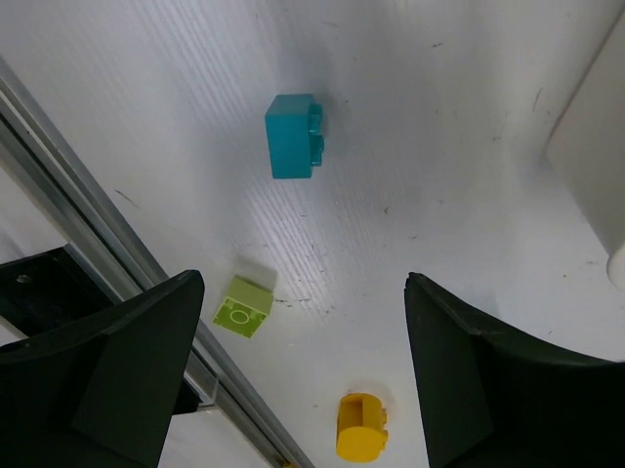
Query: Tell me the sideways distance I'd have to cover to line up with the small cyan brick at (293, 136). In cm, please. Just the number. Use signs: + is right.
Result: -0.3
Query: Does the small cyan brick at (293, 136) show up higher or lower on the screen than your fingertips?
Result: higher
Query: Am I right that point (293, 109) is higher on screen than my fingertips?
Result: yes
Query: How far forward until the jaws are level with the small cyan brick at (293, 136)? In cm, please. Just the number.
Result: 6.2
